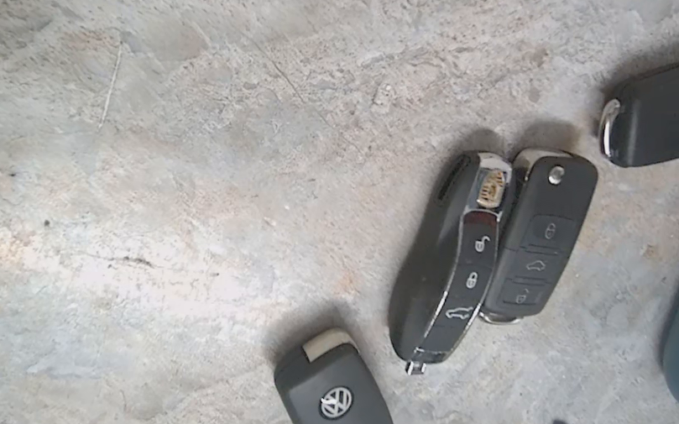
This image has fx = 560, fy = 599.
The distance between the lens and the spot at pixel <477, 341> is 25 cm.
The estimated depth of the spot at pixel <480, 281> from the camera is 21 cm.
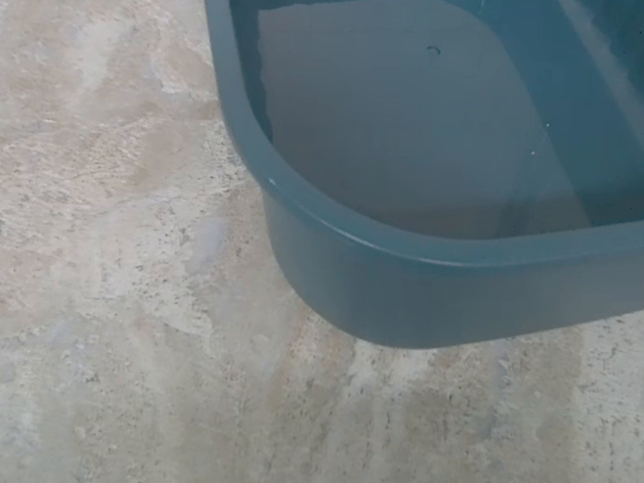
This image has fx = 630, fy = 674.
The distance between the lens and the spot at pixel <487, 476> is 16 cm.
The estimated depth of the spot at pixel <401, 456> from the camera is 16 cm.
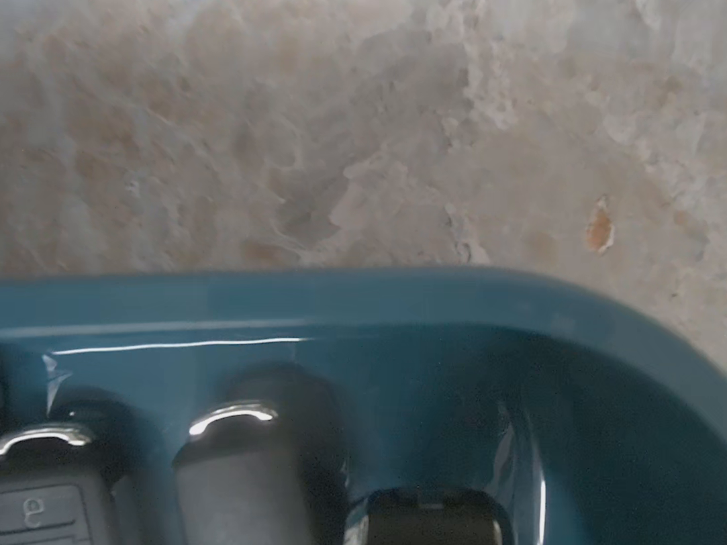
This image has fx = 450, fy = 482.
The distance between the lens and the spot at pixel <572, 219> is 11 cm.
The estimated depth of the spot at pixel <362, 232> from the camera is 12 cm.
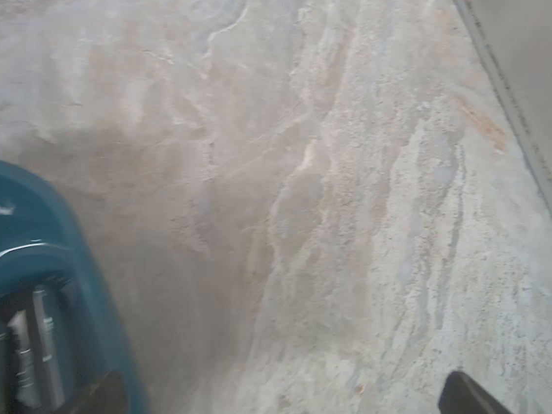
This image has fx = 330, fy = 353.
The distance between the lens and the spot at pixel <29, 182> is 16 cm.
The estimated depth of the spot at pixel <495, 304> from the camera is 22 cm.
